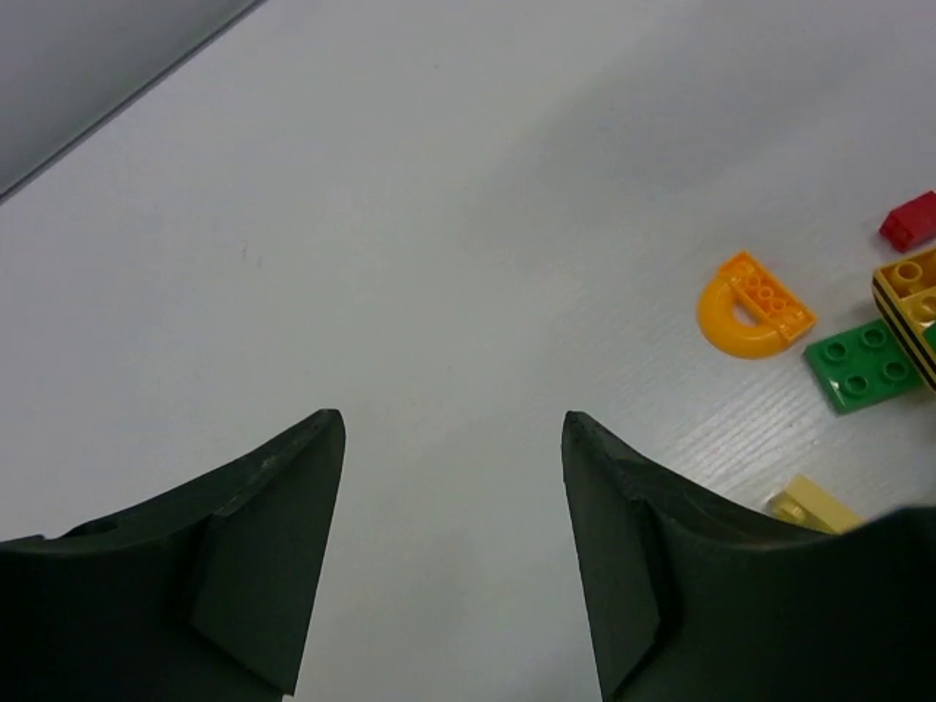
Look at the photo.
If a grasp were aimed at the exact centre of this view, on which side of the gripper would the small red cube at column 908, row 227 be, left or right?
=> right
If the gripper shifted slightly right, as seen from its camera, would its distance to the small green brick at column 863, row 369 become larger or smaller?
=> smaller
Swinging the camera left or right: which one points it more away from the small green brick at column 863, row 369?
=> left
